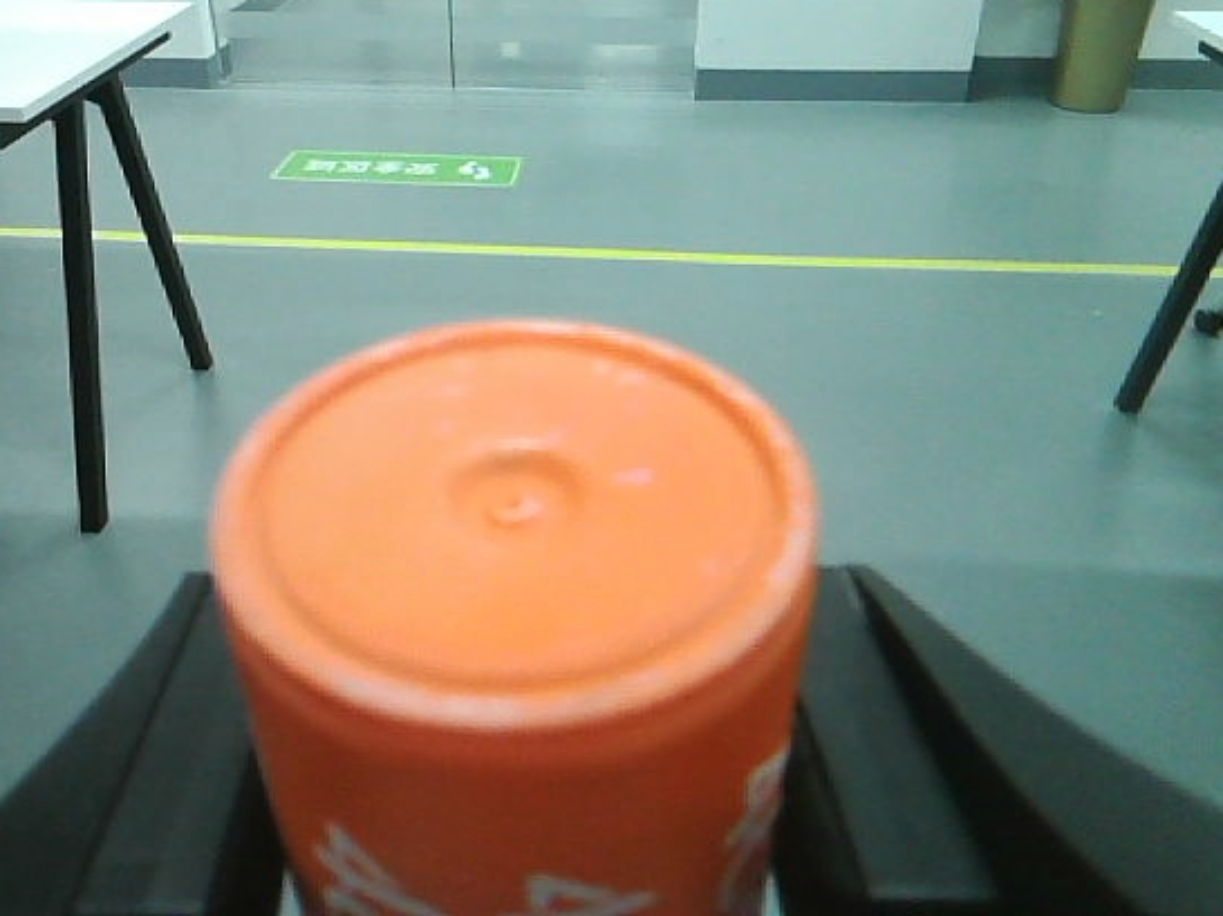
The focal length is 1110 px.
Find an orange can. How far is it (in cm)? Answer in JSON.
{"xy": [516, 547], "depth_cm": 7.7}
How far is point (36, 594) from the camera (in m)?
1.661
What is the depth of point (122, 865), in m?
0.072
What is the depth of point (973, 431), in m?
1.982
